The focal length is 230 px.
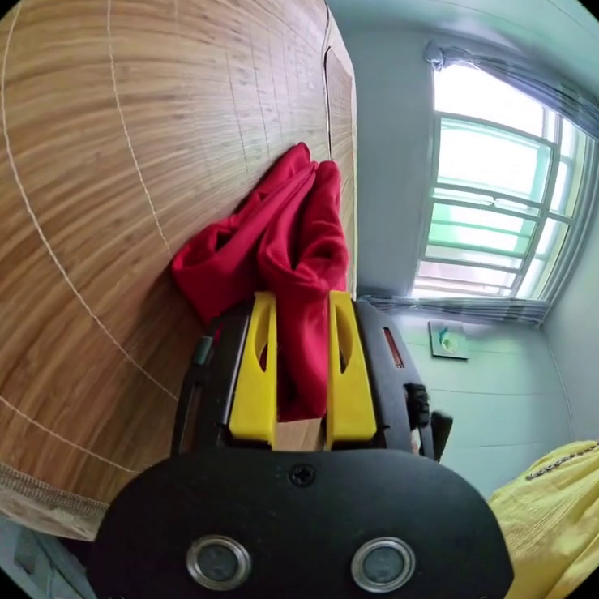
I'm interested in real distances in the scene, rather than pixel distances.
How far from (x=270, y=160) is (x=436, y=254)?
262.0 centimetres

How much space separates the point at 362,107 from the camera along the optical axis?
1.434 m

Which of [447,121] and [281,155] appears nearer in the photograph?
[281,155]

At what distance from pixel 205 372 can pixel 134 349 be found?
0.062 metres

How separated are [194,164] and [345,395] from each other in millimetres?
158

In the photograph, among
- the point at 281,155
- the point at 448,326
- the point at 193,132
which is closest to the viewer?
the point at 193,132

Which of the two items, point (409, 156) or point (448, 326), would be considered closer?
point (409, 156)

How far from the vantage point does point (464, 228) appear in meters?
2.004

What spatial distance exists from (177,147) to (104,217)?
6.5 cm

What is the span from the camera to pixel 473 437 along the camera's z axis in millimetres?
1511

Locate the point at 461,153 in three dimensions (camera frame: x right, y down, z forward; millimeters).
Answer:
(1464, -1314, 1509)

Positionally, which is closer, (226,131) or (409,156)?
(226,131)

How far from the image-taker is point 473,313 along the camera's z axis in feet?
8.019

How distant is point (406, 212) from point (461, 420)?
204.2cm

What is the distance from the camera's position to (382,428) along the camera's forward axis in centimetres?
6.2

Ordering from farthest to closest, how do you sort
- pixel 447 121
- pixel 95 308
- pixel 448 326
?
1. pixel 448 326
2. pixel 447 121
3. pixel 95 308

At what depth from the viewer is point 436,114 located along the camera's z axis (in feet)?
4.326

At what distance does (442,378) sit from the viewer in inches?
79.16

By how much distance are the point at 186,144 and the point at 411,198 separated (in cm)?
223.0

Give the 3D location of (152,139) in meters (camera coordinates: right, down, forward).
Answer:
(-0.080, -0.088, 0.092)

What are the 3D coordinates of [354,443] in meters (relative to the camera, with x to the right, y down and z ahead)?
(0.017, 0.045, 0.062)

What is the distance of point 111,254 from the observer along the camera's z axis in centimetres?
8.6

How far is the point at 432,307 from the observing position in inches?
99.59
